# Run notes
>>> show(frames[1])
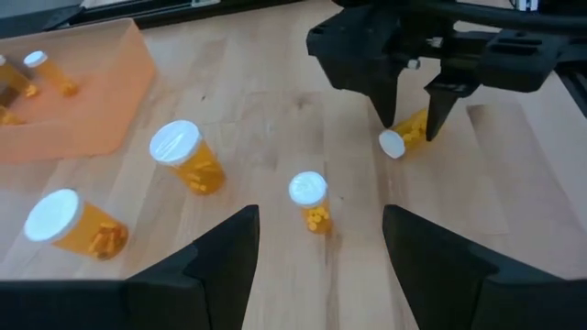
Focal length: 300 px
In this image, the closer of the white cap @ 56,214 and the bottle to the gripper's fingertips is the bottle.
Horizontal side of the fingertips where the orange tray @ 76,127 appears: left
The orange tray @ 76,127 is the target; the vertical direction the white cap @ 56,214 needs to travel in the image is up.
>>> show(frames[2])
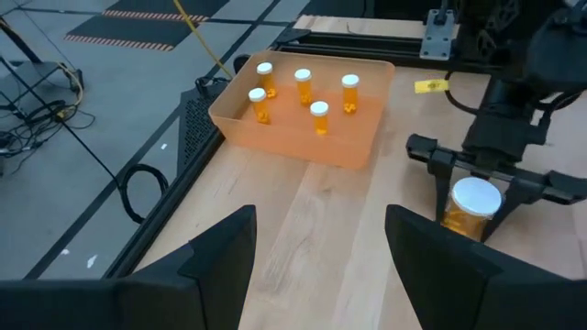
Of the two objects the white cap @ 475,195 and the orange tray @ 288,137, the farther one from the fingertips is the orange tray.
